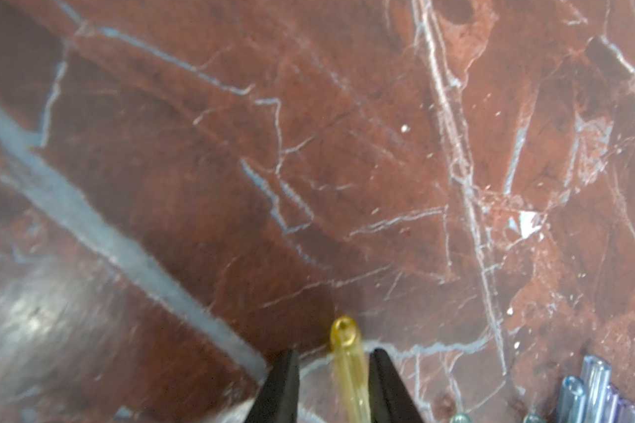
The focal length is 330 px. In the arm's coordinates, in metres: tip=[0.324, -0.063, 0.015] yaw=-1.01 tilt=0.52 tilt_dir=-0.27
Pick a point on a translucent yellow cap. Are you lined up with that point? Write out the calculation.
Translucent yellow cap: at (350, 376)
Going straight down, the gripper lands at: (324, 354)
Offset right in the picture ≈ 0.008 m
Offset up in the picture ≈ -0.008 m
Picture right, in the arm's axes = (cos(yaw), sin(yaw)) = (cos(-1.01), sin(-1.01)) = (0.532, -0.847)
Picture up, in the arm's axes = (-sin(yaw), cos(yaw)) = (0.847, 0.532)
Move = offset right * picture right + offset up * picture up = 0.008 * (0.532, -0.847) + (-0.008) * (0.847, 0.532) = (-0.003, -0.011) m
New position = tip + move = (0.324, -0.063) + (-0.003, -0.011) = (0.321, -0.074) m
Length of the move = sqrt((-0.003)^2 + (-0.011)^2) = 0.011 m
Lined up (within 0.02 m)? 0.011 < 0.02, so yes
